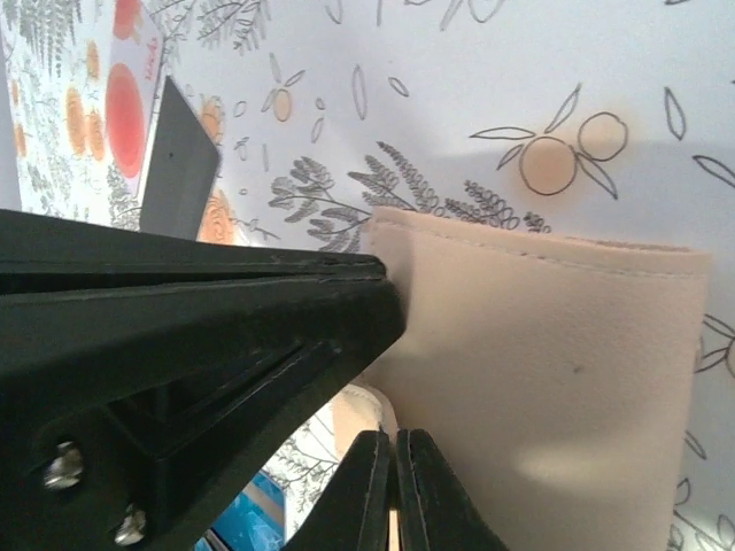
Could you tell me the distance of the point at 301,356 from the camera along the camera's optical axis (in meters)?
0.104

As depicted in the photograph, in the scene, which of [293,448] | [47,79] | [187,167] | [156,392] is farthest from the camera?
[47,79]

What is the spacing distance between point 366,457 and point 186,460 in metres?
0.045

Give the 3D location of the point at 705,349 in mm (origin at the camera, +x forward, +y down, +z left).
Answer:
(75, 12, -54)

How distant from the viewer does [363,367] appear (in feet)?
0.341

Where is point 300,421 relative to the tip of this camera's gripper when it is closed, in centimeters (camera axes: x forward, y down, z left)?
(0.9, -0.4, 2.0)

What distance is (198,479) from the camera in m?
0.099

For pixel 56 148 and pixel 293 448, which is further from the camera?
pixel 56 148

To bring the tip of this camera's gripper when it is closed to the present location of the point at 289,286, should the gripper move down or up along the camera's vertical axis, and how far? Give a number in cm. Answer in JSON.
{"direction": "up", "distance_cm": 3.3}

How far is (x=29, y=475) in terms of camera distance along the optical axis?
2.84 inches

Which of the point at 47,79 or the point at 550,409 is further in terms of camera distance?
the point at 47,79

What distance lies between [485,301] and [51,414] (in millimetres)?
70

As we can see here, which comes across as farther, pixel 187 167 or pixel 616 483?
pixel 187 167

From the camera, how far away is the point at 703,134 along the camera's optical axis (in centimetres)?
7.2

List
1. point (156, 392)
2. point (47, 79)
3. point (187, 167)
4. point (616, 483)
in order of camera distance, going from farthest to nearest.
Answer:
point (47, 79), point (187, 167), point (156, 392), point (616, 483)

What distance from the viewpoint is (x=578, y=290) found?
2.94 inches

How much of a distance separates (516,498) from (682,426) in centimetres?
3.2

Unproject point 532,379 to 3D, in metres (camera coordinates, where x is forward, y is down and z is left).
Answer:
(0.083, 0.018, -0.028)

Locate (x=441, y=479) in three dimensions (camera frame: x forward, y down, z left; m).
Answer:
(0.070, 0.029, -0.011)

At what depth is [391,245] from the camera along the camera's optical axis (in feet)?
0.344

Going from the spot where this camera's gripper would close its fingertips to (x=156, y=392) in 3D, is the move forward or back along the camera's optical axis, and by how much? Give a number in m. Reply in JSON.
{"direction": "forward", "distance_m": 0.018}

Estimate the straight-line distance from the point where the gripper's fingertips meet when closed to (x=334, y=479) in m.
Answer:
0.026

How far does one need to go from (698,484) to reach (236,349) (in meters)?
0.081

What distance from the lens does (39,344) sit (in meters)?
0.070

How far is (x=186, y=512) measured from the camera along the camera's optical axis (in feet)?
0.315

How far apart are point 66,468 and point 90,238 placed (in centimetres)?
4.0

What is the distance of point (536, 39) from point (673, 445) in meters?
0.073
